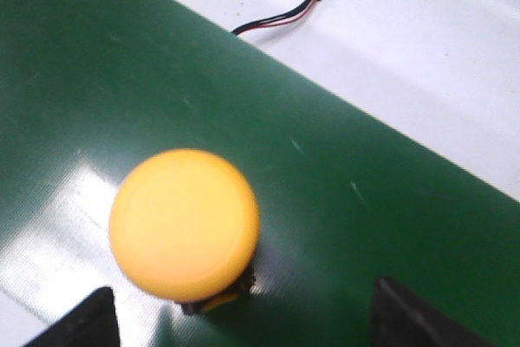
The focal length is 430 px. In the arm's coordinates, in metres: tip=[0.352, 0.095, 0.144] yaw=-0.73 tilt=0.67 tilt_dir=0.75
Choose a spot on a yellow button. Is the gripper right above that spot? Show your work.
Yellow button: at (185, 217)
Going straight down, the gripper lands at: (239, 321)
Error right in the image ≈ -0.017 m
Error up in the image ≈ 0.024 m
Image right, in the arm's axes = (cos(yaw), sin(yaw)) = (cos(-0.73), sin(-0.73)) = (0.745, -0.667)
Image up, in the arm's axes = (-sin(yaw), cos(yaw)) = (0.667, 0.745)
Move = error right × image right + error up × image up = -0.017 × (0.745, -0.667) + 0.024 × (0.667, 0.745) = (0.003, 0.029) m
Target = tip + move = (0.352, 0.095) + (0.003, 0.029) = (0.355, 0.124) m
Distance to move = √(0.003² + 0.029²) = 0.029 m
Lined up (within 0.02 m)? 0.029 ≥ 0.02, so no
